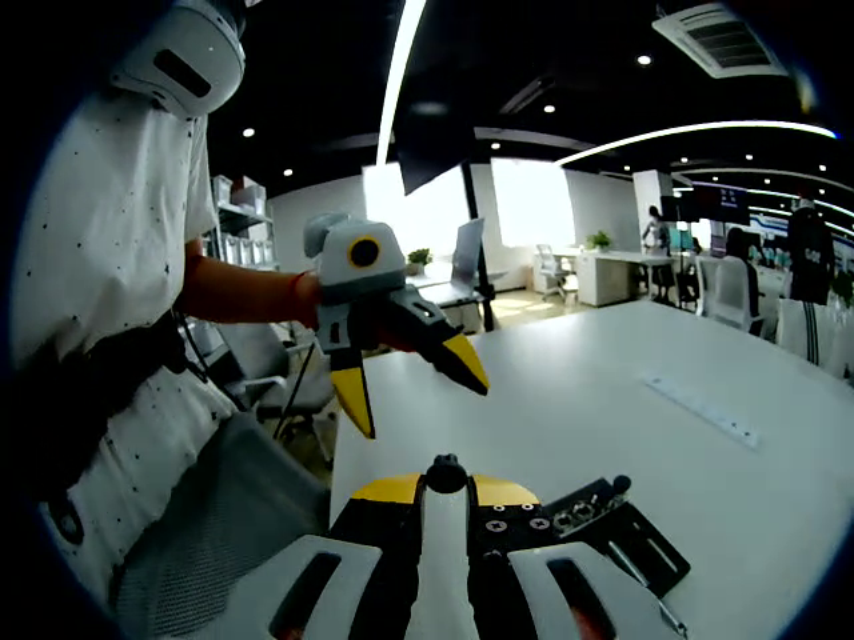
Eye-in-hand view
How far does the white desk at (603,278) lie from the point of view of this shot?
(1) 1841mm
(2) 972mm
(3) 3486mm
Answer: 3
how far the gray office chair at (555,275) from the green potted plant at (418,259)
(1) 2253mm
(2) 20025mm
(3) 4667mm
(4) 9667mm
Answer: 1
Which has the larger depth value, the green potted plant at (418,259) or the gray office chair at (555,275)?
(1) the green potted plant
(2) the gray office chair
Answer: 2
